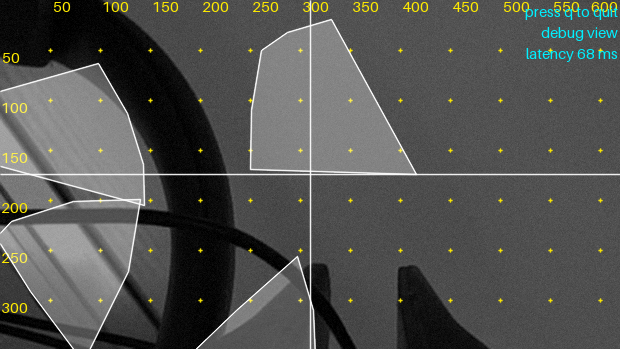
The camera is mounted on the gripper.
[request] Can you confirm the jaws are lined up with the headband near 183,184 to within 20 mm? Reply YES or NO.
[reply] NO
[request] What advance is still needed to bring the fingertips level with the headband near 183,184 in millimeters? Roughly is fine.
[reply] 10 mm
